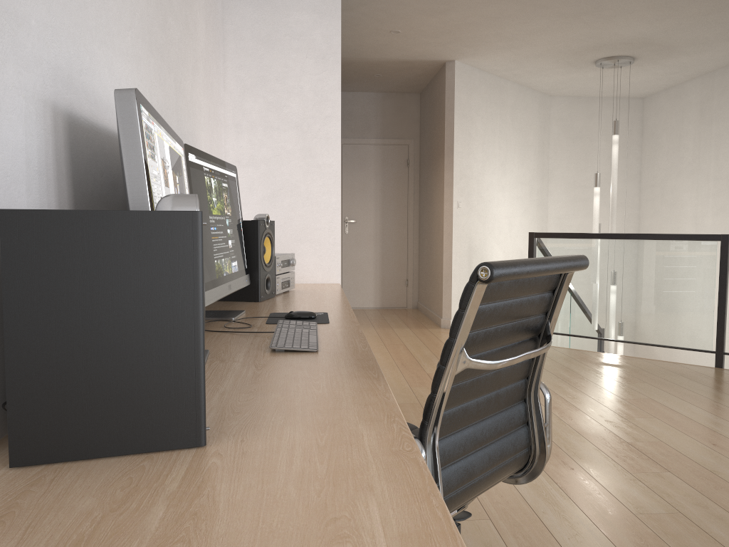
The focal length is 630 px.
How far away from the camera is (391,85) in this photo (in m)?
7.44

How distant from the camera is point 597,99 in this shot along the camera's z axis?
317 inches

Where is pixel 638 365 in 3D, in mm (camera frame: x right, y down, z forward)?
(2085, 702, 4810)

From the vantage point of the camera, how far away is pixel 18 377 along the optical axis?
79cm

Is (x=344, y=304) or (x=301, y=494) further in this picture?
(x=344, y=304)

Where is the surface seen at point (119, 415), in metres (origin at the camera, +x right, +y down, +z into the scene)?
(-0.32, 0.19, 0.83)

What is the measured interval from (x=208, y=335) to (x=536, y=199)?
6684mm

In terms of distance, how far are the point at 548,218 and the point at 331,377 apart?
7309mm

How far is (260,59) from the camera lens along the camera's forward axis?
3.24 metres

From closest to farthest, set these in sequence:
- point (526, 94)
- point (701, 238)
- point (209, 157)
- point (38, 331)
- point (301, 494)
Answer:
point (301, 494)
point (38, 331)
point (209, 157)
point (701, 238)
point (526, 94)

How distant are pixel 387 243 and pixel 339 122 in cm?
471

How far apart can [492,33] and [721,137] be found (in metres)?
2.93

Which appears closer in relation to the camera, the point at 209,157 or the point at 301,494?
the point at 301,494

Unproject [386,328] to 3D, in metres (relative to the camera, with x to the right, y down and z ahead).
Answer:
(0.22, 0.57, 6.49)

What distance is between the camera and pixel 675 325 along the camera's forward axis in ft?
16.2

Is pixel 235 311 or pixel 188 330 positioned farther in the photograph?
pixel 235 311

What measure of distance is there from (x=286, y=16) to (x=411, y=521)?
3.05 m

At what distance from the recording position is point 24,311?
0.79 m

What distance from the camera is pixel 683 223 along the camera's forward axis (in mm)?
7243

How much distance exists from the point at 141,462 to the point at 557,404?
3.30 metres

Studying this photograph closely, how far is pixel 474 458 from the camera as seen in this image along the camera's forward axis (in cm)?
137

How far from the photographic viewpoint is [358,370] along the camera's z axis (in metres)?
1.34

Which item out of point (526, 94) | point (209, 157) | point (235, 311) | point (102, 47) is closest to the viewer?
point (102, 47)
